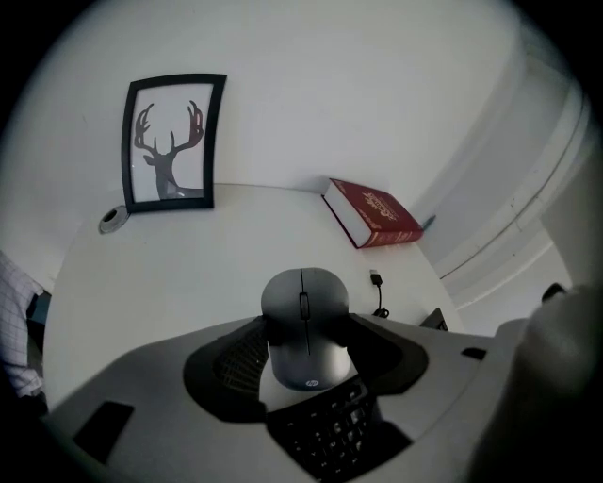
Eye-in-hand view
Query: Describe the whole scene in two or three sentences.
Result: A gripper reaches over a white table, with a dark computer mouse between its fingers and part of a black keyboard below. Farther back, a black-framed picture of a deer stands on the left and a thick red book lies on the right. A short black cable lies near the book, and there is a plain pale wall behind the table.
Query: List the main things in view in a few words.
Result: Framed deer picture, red book, computer mouse, keyboard, black cable, white table, gripper
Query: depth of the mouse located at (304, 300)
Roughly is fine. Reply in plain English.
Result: Looks like 8 centimetres.
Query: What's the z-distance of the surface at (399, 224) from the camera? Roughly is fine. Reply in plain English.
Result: 29 centimetres or so.
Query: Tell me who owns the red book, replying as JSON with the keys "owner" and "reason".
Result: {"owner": null, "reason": "The photo can't show who owns the book."}
